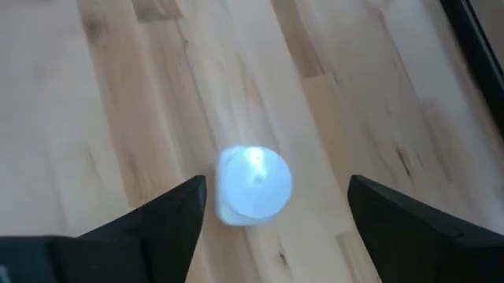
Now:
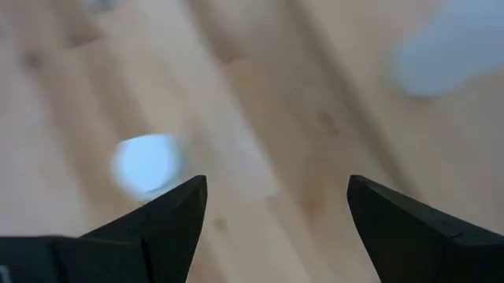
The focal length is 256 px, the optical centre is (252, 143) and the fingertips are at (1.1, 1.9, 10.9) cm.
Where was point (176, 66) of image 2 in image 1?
[256, 66]
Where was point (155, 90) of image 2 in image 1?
[230, 89]
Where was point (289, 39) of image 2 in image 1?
[373, 62]
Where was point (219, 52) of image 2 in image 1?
[301, 61]
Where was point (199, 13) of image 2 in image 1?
[285, 16]
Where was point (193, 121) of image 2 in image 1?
[268, 132]
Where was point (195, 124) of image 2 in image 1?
[270, 136]
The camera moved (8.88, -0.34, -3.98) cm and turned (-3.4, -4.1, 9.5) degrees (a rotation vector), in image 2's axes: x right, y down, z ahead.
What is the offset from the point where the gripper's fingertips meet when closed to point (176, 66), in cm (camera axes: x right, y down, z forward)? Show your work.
Same point in image 1: (256, 66)
Lens distortion: small
Without the rotation = (256, 66) rotated by (3.4, 4.1, -9.5) degrees = (260, 48)
Parallax in x = 260 - 176 = 84 px
Pixels from centre = 260 - 252 = 8 px
Depth = (focal length × move right - pixels from centre × move ahead) / parallax = (256 × 8.88 - 8 × (-3.98)) / 84 = (2273.28 - (-31.84)) / 84 = 2305.12 / 84 = 27.4 cm
Right of the camera = (x - centre x) × depth / focal length = (176 - 252) × 27.4 / 256 = -8.1 cm
Down from the camera = (y - centre y) × depth / focal length = (66 - 143) × 27.4 / 256 = -8.2 cm
Offset = (right, down, depth) - fingertips = (-8.1, -8.2, 27.4) - (1.1, 1.9, 10.9) = (-9.2, -10.1, 16.5) cm
Is that point where the fingertips would close? no
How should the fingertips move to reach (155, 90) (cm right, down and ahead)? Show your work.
Same point in image 1: (230, 89)
Lens distortion: small
Without the rotation = (230, 89) rotated by (3.4, 4.1, -9.5) degrees = (238, 76)
Parallax in x = 238 - 155 = 83 px
Pixels from centre = 238 - 252 = -14 px
Depth = (focal length × move right - pixels from centre × move ahead) / parallax = (256 × 8.88 - (-14) × (-3.98)) / 83 = (2273.28 - 55.72) / 83 = 2217.56 / 83 = 26.7 cm
Right of the camera = (x - centre x) × depth / focal length = (155 - 252) × 26.7 / 256 = -10.1 cm
Down from the camera = (y - centre y) × depth / focal length = (90 - 143) × 26.7 / 256 = -5.5 cm
Offset = (right, down, depth) - fingertips = (-10.1, -5.5, 26.7) - (1.1, 1.9, 10.9) = (-11.2, -7.4, 15.8) cm
Is that point where the fingertips would close? no
